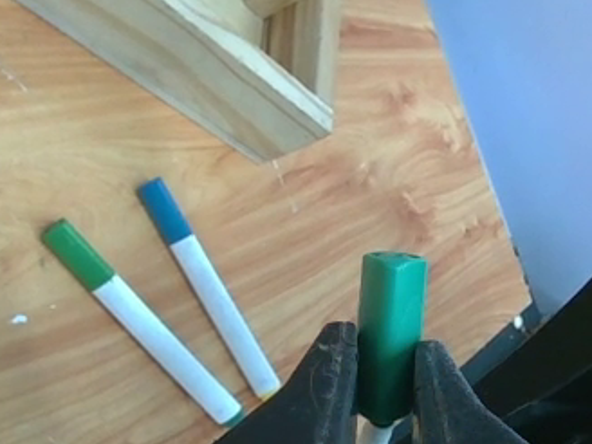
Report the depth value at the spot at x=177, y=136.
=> 403 millimetres
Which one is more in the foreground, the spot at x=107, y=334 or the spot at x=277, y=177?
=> the spot at x=107, y=334
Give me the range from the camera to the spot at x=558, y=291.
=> 745 millimetres
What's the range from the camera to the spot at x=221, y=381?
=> 374 millimetres
